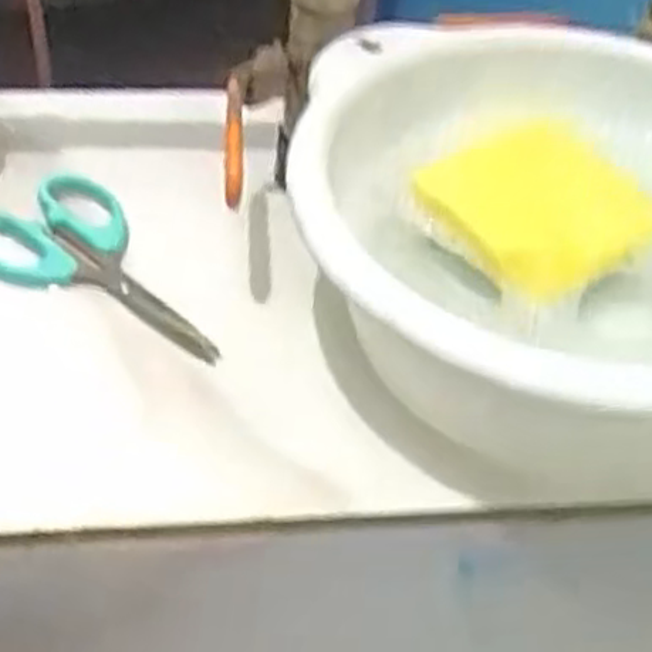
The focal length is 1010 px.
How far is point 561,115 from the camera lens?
425mm

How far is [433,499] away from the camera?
1.142ft

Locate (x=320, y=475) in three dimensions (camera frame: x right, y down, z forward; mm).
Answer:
(-2, 52, 354)

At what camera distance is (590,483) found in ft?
1.151

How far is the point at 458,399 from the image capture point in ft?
1.182

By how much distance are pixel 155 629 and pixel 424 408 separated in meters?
0.144

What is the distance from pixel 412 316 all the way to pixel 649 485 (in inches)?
4.83

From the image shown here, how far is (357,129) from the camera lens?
1.327 ft

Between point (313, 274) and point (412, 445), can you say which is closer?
point (412, 445)

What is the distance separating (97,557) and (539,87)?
0.258 meters

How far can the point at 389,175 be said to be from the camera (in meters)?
0.417

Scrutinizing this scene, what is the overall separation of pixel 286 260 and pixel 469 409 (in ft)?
0.394

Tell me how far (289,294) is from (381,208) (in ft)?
0.187

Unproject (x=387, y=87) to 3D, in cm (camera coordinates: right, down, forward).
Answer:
(2.5, -9.7, 40.8)

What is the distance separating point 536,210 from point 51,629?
238 millimetres

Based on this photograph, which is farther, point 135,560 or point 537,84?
point 537,84

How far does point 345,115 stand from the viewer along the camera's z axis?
0.398m

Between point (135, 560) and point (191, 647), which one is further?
point (191, 647)

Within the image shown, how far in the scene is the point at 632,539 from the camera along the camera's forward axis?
369 millimetres

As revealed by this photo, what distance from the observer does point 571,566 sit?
1.244ft

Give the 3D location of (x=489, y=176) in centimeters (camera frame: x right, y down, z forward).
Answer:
(6.5, -5.9, 40.1)
